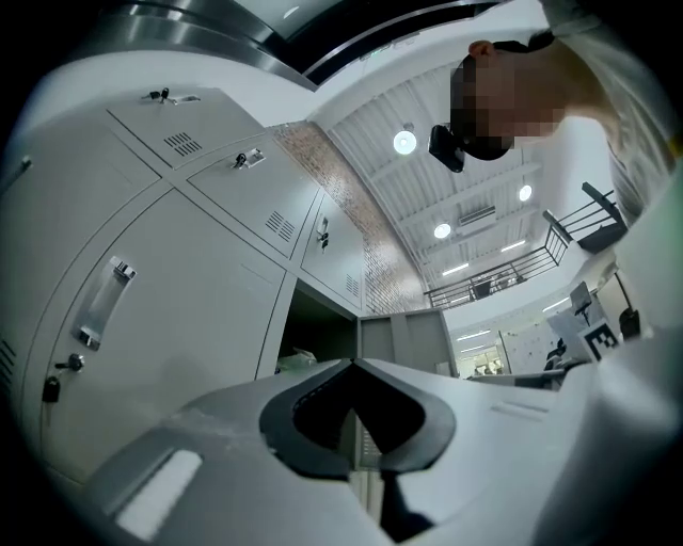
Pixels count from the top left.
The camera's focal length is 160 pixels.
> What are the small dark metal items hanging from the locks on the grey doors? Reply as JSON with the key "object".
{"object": "keys"}
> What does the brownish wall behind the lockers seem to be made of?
Brick
> How far does the point at [439, 253] lie from the point of view of this shot (m)?
Roughly 4.95 m.
> which one closer to camera, the spot at [299, 360] or the point at [208, 343]?
The point at [208, 343].
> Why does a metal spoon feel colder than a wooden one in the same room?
Metal conducts heat away from your hand faster than wood does.
> what depth is the point at [236, 301] at
[m]
Roughly 0.22 m.
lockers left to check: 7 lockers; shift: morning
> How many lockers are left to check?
7 lockers
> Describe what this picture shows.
A wide-angle view from a gripper shows a bank of grey lockers with one door open, while a person leans in from the upper right of a bright indoor space.
> Compute the depth difference, the point at [456, 257] minus the point at [387, 238]. [m]
Roughly 1.81 m.
